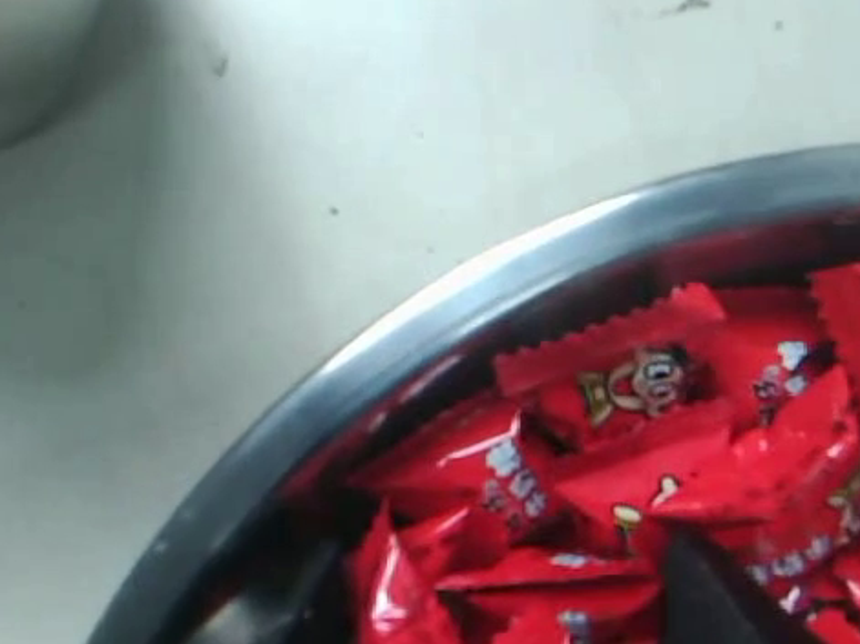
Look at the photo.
Query: left or right of the jaws: the red candy at pixel column 618, row 373
Result: Right.
Query: As the gripper's camera sees it, which way, up or down, to aim at the red candy at pixel column 618, row 373?
Result: Up.
Query: what depth is the red candy at pixel column 618, row 373 at
Round it.
Result: 12 centimetres.
